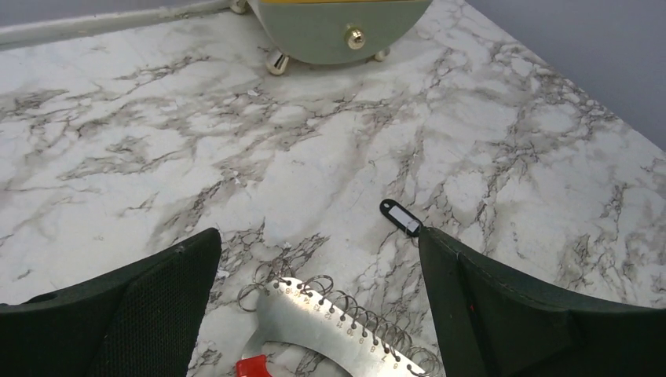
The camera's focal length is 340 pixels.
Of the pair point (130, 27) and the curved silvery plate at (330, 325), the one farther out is point (130, 27).
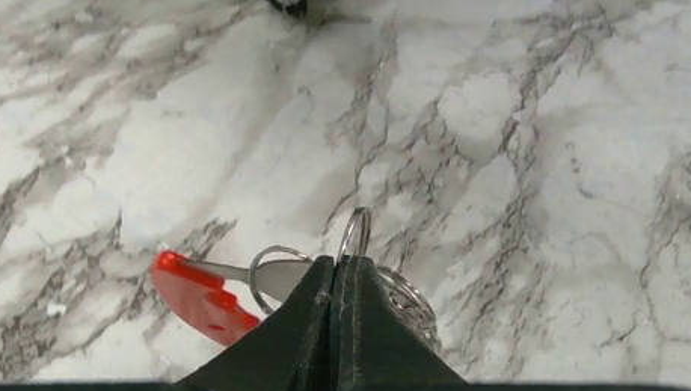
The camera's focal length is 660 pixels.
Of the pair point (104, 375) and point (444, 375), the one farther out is point (104, 375).
